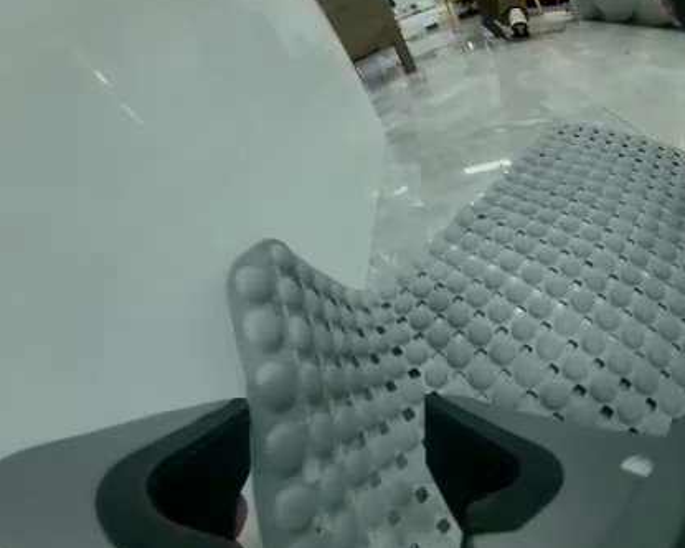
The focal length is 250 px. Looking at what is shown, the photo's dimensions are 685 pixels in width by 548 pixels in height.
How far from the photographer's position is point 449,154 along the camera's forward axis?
426 mm

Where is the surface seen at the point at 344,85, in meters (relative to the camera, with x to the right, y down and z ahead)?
(0.003, -0.379, 0.430)

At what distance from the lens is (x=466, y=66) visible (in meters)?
0.765

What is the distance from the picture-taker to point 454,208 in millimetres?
333

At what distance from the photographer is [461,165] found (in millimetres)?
387

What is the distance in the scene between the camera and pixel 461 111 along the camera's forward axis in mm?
520

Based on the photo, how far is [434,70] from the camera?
927mm

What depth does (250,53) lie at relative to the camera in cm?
19.7

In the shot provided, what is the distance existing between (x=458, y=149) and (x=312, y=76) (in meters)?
0.290

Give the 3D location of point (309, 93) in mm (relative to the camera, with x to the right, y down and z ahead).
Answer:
(-45, -249, 298)

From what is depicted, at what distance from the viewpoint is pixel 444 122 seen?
1.701 feet

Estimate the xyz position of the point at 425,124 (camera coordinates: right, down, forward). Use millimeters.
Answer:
(210, -383, 565)

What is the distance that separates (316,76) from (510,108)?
0.426 meters

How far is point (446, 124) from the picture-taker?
1.668 feet

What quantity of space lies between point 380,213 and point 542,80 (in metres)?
0.606
